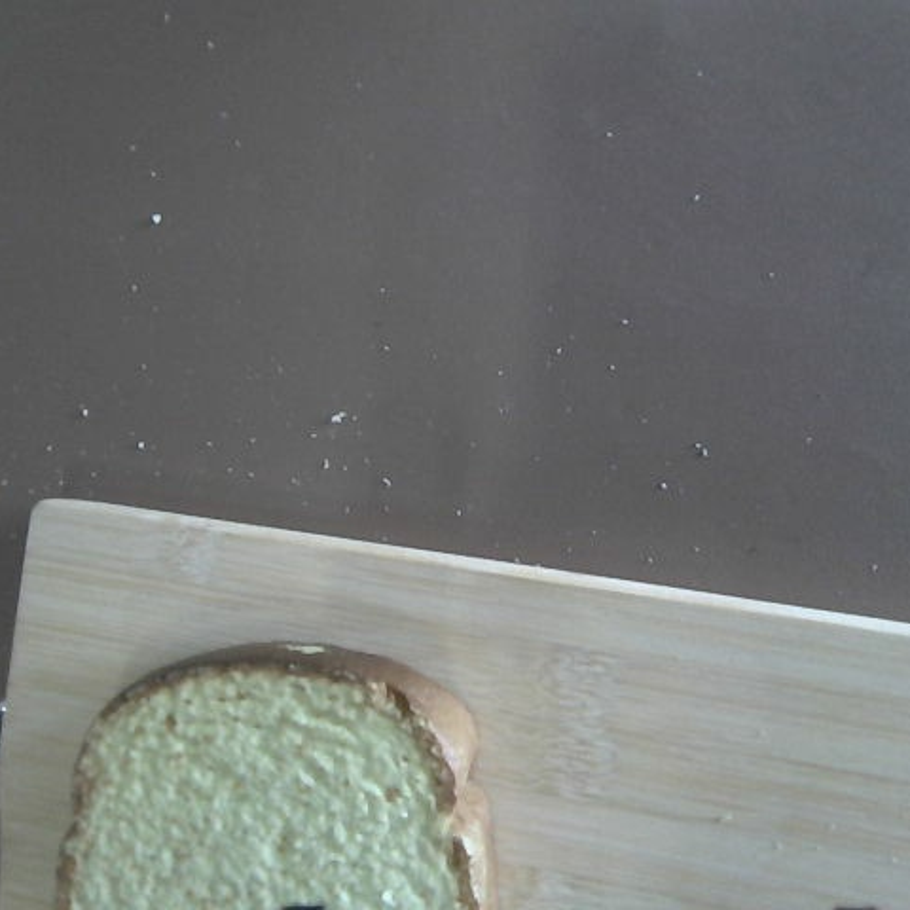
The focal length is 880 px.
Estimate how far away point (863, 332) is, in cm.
23.1
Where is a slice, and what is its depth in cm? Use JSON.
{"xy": [260, 776], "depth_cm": 22.3}
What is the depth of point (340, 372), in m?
0.255
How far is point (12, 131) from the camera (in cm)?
27.6
